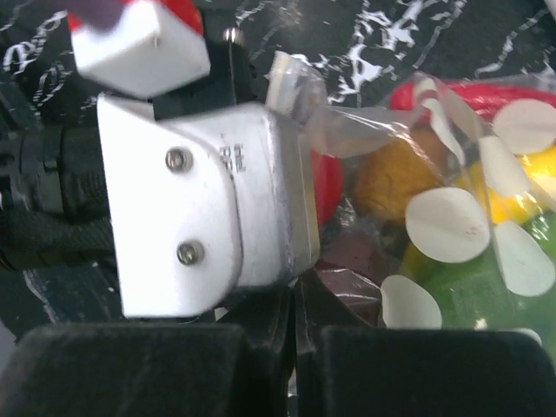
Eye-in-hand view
Operator: In the actual world, the point at <135, 124> is how far from the point at <38, 258>, in inches? Number only.
Robot: 3.7
Operator: In the actual world, the point at <279, 199> is how far from the point at <234, 321>, in inches? Number only.
Robot: 1.1
Operator: In the actual world, the point at <366, 164> is how far from the point at <119, 46>, in inches? Number only.
Robot: 3.5
Operator: depth of the point at <119, 46>
(Unit: inches) Number only.
Robot: 3.1
Operator: Tell me the distance between the camera and the point at <195, 296>. (Unit: inches) Number only.
Robot: 3.4
Operator: Camera-wise, the point at <38, 258> or the point at <279, 199>, which is closer?
Robot: point at <279, 199>
